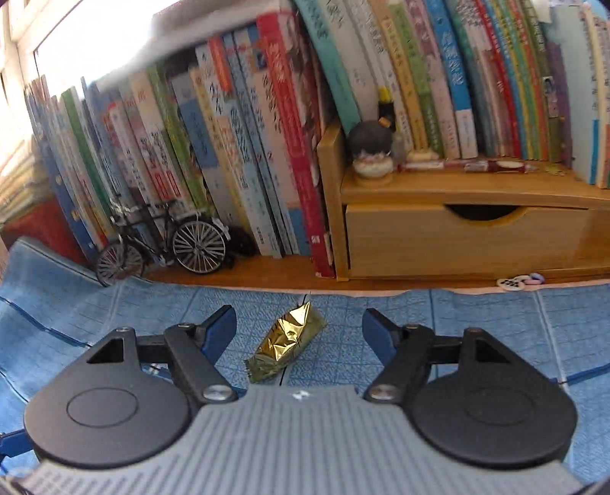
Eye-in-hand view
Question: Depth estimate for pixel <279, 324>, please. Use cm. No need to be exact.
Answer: 19cm.

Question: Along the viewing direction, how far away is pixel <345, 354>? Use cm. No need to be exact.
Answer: 20cm.

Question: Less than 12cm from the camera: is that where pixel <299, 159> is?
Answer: No.

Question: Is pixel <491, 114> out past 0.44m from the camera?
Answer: No.

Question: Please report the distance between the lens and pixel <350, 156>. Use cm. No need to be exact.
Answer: 23cm.

